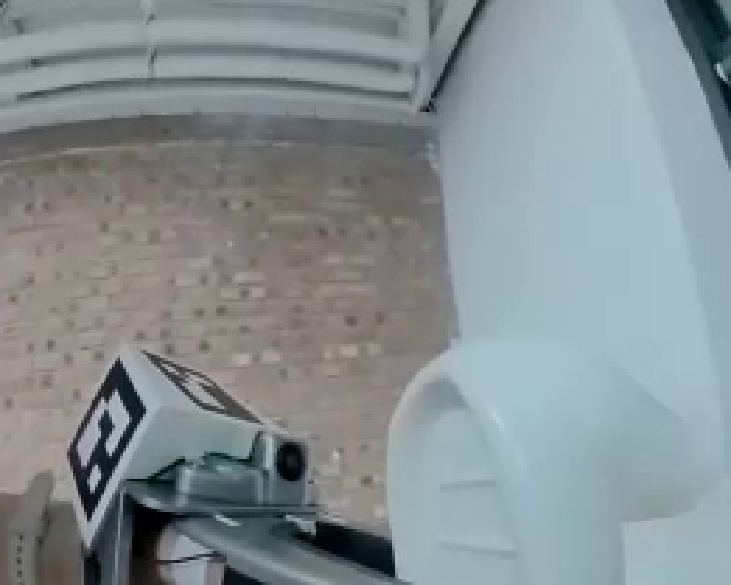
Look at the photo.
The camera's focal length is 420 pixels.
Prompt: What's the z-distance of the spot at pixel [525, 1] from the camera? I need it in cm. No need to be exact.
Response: 119 cm, roughly.

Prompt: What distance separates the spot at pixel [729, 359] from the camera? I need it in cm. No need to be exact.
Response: Estimated at 51 cm.

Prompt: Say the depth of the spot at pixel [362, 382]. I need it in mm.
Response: About 1559 mm.

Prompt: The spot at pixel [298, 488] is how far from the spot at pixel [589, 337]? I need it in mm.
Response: Around 833 mm, point to point.

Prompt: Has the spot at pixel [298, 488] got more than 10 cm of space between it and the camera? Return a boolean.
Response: true

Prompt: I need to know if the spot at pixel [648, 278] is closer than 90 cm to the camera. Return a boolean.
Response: true

